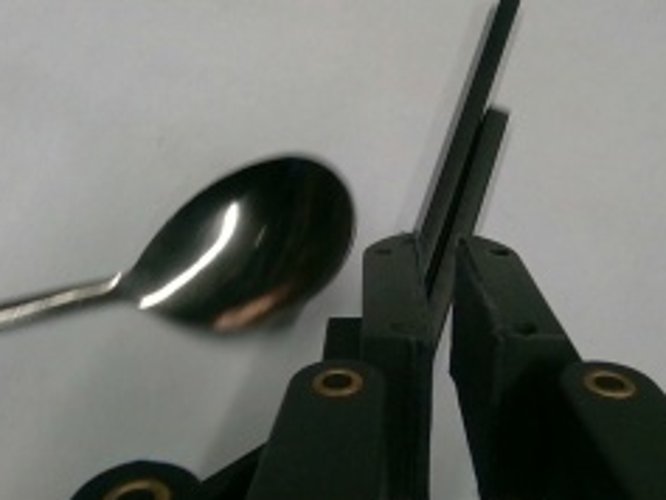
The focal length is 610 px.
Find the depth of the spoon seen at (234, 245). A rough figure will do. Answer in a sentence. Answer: From the viewpoint of this photo, the spoon seen at (234, 245) is 134 millimetres away.
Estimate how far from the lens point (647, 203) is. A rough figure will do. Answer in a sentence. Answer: The photo places point (647, 203) at a depth of 157 millimetres.
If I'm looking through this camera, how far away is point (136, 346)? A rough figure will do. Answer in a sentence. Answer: The camera sees point (136, 346) at a depth of 135 millimetres.
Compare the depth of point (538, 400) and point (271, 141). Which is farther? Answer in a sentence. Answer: Checking point (538, 400) against point (271, 141), the farther from the camera turns out to be point (271, 141).
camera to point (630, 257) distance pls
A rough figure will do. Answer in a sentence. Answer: The distance from the camera to point (630, 257) is 150 millimetres.
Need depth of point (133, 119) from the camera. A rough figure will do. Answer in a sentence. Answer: Looking through the camera, point (133, 119) is about 163 millimetres away.
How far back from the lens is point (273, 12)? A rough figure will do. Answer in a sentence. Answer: Looking through the camera, point (273, 12) is about 183 millimetres away.
